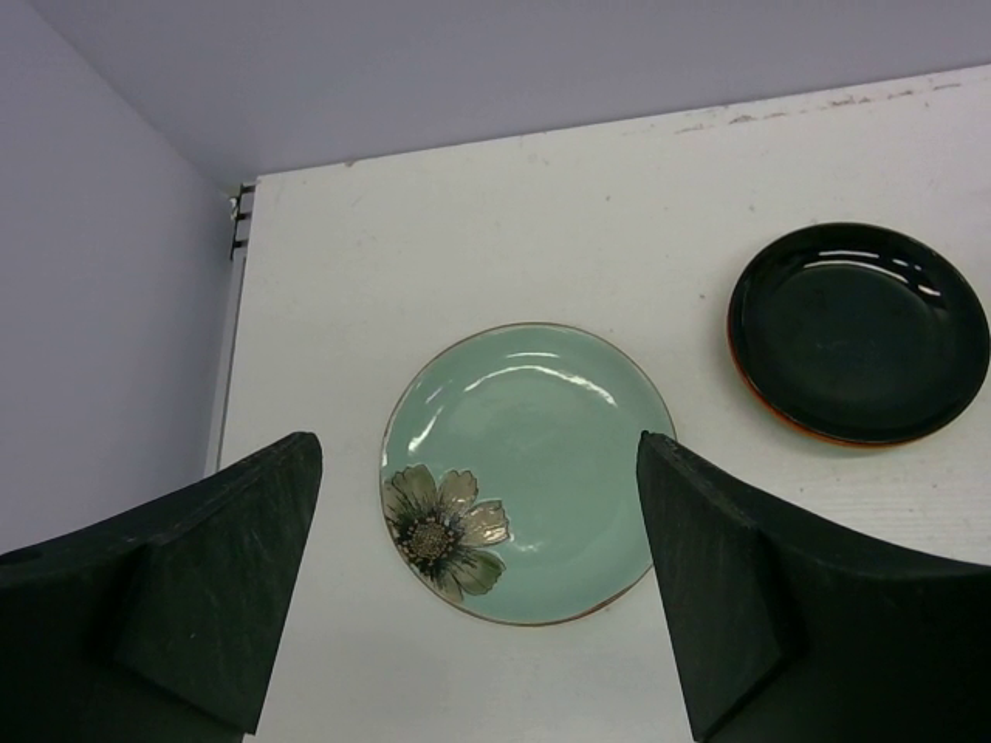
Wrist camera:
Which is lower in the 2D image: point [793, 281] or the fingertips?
The fingertips are lower in the 2D image.

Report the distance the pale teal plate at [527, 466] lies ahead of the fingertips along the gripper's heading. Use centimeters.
13.3 centimeters more.

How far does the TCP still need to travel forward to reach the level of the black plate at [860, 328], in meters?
0.185 meters ahead.

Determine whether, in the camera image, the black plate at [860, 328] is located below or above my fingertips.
The black plate at [860, 328] appears above the fingertips in the camera image.

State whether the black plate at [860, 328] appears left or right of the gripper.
My answer: right.

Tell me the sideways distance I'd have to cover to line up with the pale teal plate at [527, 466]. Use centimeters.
From here, 2.5 centimeters right.

